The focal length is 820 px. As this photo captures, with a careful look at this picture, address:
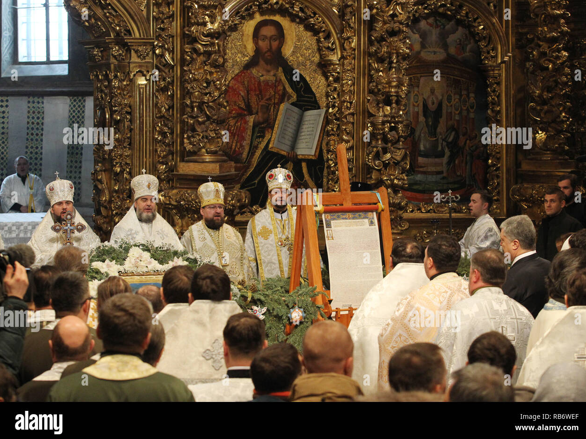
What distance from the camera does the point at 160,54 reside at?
10993 millimetres

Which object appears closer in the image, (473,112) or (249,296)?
(249,296)

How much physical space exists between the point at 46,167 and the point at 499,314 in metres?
15.0

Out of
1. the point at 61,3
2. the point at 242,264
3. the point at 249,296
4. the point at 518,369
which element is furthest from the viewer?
the point at 61,3

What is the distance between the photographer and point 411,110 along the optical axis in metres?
12.4

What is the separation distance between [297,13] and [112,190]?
3635 millimetres

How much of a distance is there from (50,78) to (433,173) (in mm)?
10229

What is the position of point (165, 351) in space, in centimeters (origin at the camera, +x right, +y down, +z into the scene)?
(-79, 82, 505)

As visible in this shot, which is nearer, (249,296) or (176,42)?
(249,296)

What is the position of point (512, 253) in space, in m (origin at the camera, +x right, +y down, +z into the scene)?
(1.80, 0.28, 6.68)

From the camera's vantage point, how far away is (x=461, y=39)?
1245 centimetres

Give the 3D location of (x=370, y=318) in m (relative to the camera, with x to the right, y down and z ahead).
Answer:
(0.60, 0.77, 6.32)

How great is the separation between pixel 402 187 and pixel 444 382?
819 cm

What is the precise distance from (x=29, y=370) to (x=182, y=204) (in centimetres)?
625

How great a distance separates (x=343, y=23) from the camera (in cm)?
1175

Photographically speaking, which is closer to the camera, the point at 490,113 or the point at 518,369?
the point at 518,369

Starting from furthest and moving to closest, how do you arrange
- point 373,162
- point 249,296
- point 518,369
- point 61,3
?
point 61,3
point 373,162
point 249,296
point 518,369

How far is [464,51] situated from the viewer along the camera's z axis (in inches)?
492

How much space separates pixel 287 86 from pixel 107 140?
8.83 ft

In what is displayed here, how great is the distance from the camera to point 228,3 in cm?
1125

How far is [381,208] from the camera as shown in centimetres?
802

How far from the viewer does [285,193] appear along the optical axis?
32.2ft

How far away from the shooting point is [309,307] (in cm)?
738
